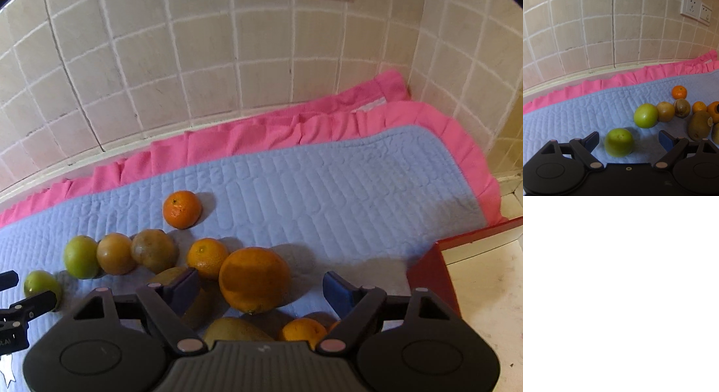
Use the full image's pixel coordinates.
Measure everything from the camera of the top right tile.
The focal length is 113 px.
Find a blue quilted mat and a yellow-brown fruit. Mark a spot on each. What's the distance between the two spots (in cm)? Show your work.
Blue quilted mat: at (567, 114), depth ≈ 21.8 cm
Yellow-brown fruit: at (665, 111), depth ≈ 21.0 cm
Gap in the image plane ≈ 20.4 cm
Depth gap = 21.8 − 21.0 = 0.8 cm
Distance = √(gap in the image plane² + depth gap²) = √(20.4² + 0.8²) = 20.4 cm
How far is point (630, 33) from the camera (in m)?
0.254
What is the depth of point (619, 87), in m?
0.275
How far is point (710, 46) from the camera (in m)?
0.360
